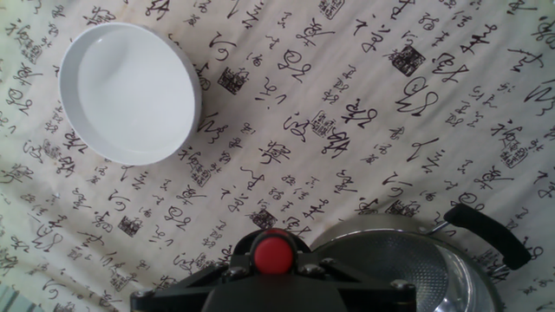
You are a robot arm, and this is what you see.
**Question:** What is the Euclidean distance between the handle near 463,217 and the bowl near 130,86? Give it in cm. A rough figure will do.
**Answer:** 46 centimetres

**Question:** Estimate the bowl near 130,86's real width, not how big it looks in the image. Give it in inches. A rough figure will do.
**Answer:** About 7 inches.

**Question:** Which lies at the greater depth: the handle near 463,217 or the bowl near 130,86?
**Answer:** The bowl is farther.

